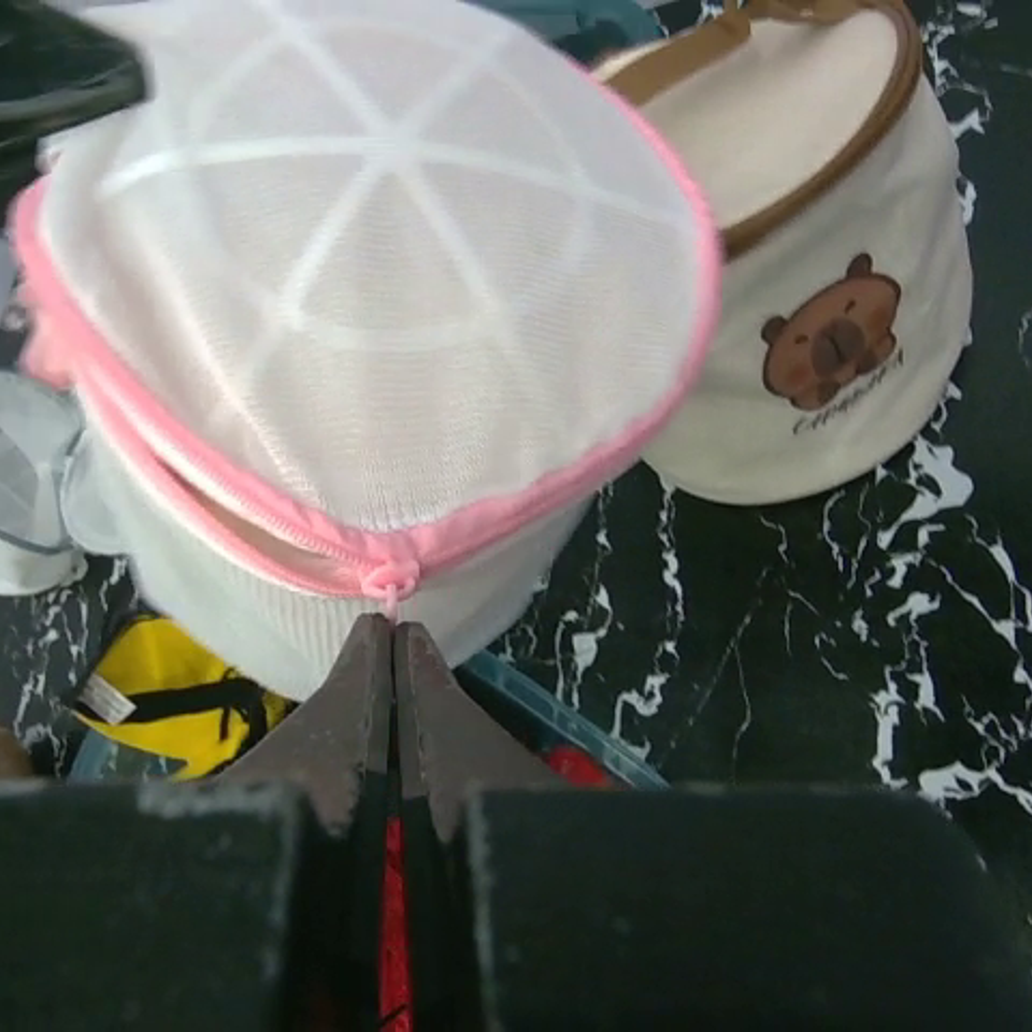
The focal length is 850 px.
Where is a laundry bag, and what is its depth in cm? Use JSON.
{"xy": [375, 291], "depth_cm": 16.7}
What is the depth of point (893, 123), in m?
0.276
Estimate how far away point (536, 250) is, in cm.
17.8
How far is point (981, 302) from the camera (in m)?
0.410
